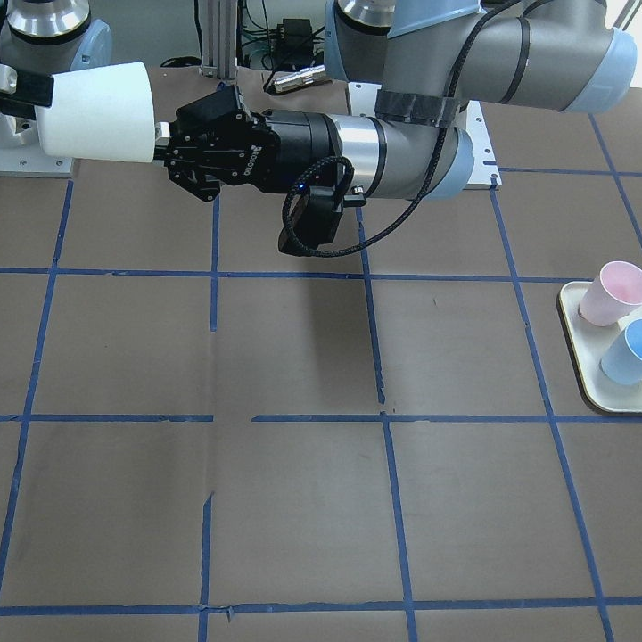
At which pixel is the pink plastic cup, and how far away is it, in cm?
(619, 287), 93.8 cm
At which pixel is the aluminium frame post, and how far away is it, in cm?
(219, 18), 109.2 cm
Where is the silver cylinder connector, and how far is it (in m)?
(308, 76), 1.187 m
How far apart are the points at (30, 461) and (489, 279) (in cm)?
73.1
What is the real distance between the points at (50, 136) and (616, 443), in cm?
82.2
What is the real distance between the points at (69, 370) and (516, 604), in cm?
65.4
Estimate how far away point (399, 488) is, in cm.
81.5
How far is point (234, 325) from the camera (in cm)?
92.5
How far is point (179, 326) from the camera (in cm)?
91.8
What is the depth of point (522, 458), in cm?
84.1
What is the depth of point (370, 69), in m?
0.969
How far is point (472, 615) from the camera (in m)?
0.744
